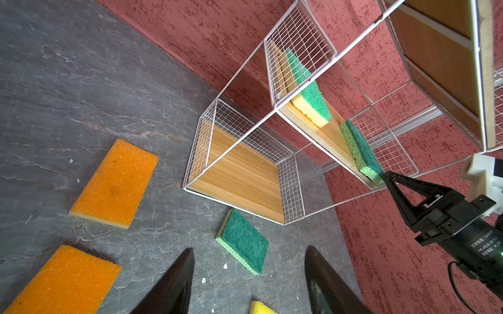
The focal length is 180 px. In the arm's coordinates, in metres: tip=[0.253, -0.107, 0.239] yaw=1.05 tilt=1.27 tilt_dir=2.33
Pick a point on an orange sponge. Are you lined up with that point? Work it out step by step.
Orange sponge: pixel (107, 203)
Going straight down, the gripper lands at: (124, 291)
Offset right in the image ≈ -0.060 m
Offset up in the image ≈ 0.087 m
Image right, in the arm's axes = (cos(yaw), sin(yaw)) = (cos(1.05), sin(1.05)) = (0.498, 0.867)
Image up, in the arm's axes = (-sin(yaw), cos(yaw)) = (-0.867, 0.498)
Move = offset right × image right + offset up × image up = -0.060 × (0.498, 0.867) + 0.087 × (-0.867, 0.498) = (-0.105, -0.009) m
Goal = tip + move = (0.253, -0.107) + (-0.105, -0.009) = (0.148, -0.116) m
Distance to move = √((-0.105)² + (-0.009)²) = 0.105 m
Lined up (within 0.02 m)? 0.105 ≥ 0.02, so no
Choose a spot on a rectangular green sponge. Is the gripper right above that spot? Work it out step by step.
Rectangular green sponge: pixel (367, 164)
Going straight down, the gripper lands at: (124, 291)
Offset right in the image ≈ 0.246 m
Offset up in the image ≈ 0.162 m
Image right, in the arm's axes = (cos(yaw), sin(yaw)) = (cos(1.05), sin(1.05)) = (0.498, 0.867)
Image up, in the arm's axes = (-sin(yaw), cos(yaw)) = (-0.867, 0.498)
Move = offset right × image right + offset up × image up = 0.246 × (0.498, 0.867) + 0.162 × (-0.867, 0.498) = (-0.018, 0.294) m
Goal = tip + move = (0.253, -0.107) + (-0.018, 0.294) = (0.235, 0.187) m
Distance to move = √((-0.018)² + 0.294²) = 0.295 m
Lined up (within 0.02 m)? 0.295 ≥ 0.02, so no
